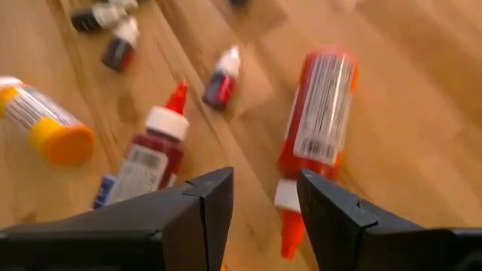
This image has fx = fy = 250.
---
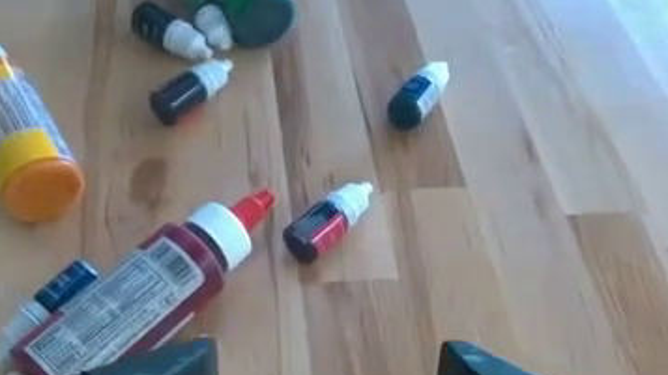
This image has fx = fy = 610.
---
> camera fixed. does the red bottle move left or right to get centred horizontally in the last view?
right
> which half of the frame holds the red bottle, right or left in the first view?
left
